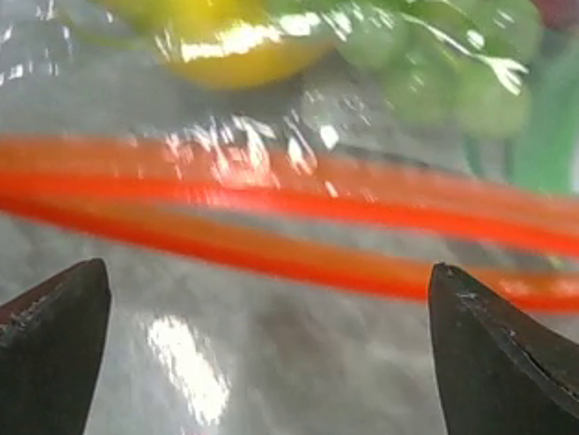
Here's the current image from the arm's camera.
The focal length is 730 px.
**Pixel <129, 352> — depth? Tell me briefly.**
From the viewpoint of this photo, pixel <129, 352> is 22.9 centimeters away.

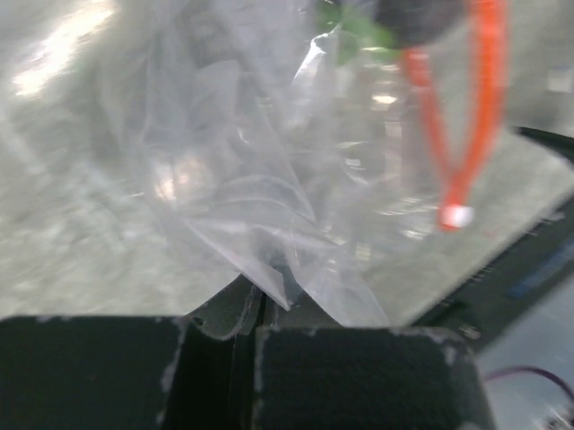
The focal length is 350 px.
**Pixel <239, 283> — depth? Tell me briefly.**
From the viewpoint of this photo, pixel <239, 283> is 10.5 centimeters away.

